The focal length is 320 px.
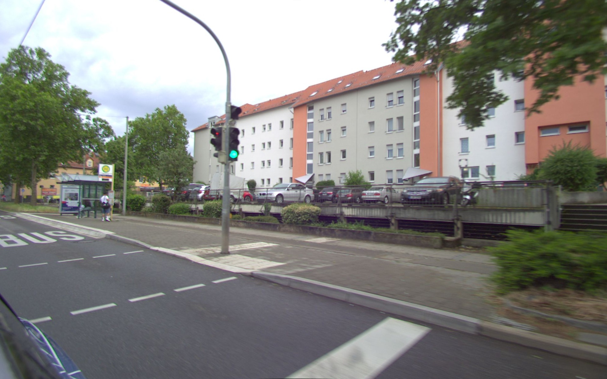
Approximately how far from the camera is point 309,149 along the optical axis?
141ft

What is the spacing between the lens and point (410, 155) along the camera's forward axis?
3142 cm

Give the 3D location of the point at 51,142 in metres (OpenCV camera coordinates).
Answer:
(-21.39, -3.85, 27.23)

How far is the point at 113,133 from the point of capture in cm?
3090

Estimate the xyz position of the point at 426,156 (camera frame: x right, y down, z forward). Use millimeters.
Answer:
(12059, -2911, 29735)

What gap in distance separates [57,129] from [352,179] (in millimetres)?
28110

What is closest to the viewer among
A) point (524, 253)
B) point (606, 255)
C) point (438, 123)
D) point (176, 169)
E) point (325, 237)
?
point (606, 255)

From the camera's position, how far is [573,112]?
926 inches

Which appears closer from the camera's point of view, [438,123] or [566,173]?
[566,173]

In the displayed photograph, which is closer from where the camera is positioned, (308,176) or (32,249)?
(32,249)

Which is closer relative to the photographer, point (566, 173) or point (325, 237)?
point (325, 237)

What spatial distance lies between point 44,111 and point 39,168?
17.8 feet

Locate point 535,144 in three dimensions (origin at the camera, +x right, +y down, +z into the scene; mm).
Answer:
(18699, -3389, 24907)

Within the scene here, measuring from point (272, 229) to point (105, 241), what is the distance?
712 centimetres

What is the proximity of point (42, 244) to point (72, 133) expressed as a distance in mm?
28937

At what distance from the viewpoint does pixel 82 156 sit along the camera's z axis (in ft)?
105

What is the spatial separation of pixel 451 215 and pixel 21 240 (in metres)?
15.1

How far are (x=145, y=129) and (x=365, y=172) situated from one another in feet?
126

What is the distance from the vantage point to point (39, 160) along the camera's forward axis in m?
27.8

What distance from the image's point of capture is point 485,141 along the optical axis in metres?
28.0

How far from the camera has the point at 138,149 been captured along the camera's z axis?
171ft

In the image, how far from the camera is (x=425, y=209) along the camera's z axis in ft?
39.8

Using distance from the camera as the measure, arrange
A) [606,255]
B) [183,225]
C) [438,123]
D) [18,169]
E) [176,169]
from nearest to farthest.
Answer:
[606,255], [183,225], [176,169], [438,123], [18,169]
